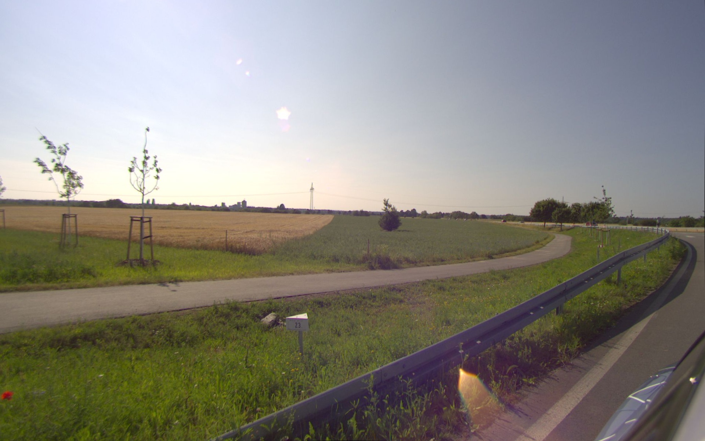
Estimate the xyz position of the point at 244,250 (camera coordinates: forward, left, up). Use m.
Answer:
(19.10, 5.40, -1.69)

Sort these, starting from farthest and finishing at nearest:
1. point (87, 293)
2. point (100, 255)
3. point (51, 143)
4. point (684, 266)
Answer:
point (51, 143), point (100, 255), point (684, 266), point (87, 293)

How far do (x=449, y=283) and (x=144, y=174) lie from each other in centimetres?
1194

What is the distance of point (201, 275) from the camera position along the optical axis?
11.1 meters

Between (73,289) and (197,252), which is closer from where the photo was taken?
(73,289)

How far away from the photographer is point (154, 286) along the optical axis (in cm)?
927

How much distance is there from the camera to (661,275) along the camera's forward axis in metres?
8.81

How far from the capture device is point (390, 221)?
245 feet

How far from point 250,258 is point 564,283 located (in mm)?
13368

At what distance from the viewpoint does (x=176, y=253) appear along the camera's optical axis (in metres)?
17.4

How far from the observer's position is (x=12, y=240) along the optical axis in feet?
71.8

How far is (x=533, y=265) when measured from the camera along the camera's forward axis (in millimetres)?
20628

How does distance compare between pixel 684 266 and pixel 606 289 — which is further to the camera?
pixel 684 266

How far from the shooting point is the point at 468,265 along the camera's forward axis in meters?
19.5

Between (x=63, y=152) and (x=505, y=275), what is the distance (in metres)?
23.1

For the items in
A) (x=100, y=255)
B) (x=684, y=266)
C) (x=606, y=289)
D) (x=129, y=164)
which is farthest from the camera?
(x=100, y=255)

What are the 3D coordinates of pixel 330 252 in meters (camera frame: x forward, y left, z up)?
(18.68, 0.91, -1.78)

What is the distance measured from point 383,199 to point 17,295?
7020 cm

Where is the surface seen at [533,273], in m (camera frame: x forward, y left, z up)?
(15.94, -8.12, -2.40)

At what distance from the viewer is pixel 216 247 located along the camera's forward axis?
775 inches

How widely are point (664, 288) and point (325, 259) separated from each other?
474 inches

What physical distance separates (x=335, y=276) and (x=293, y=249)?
7.74 m

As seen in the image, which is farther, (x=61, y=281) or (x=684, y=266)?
(x=684, y=266)
